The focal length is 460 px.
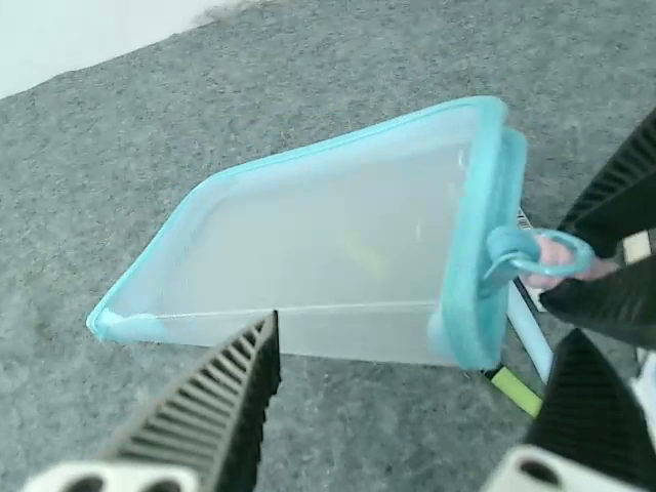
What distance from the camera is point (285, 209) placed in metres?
0.274

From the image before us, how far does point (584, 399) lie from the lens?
9.4 centimetres

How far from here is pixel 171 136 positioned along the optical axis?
1.147ft

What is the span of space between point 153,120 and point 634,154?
0.329 metres

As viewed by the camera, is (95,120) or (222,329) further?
(95,120)

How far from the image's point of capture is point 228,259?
0.872 feet

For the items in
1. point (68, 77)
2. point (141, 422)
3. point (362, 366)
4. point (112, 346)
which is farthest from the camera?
point (68, 77)

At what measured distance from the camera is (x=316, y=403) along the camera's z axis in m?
0.237

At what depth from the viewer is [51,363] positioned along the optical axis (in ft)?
0.874

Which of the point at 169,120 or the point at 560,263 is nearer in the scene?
the point at 560,263

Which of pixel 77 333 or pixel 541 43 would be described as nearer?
pixel 77 333

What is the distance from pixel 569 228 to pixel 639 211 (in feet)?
0.071

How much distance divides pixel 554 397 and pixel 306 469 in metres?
0.159

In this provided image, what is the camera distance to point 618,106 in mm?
308

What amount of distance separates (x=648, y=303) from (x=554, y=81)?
0.272 metres

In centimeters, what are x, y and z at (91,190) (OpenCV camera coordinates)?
(-16.8, -4.0, 33.3)

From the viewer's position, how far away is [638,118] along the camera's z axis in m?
0.301

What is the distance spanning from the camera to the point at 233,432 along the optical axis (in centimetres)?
8.3

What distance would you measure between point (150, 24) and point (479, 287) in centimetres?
38.6

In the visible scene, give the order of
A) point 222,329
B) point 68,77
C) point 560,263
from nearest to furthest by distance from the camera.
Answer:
1. point 560,263
2. point 222,329
3. point 68,77

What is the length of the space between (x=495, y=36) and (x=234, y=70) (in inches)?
8.22

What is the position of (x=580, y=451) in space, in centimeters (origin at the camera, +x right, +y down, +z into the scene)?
(4.6, 3.7, 8.3)

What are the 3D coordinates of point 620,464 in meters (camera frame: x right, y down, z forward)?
(0.051, 0.038, 0.080)
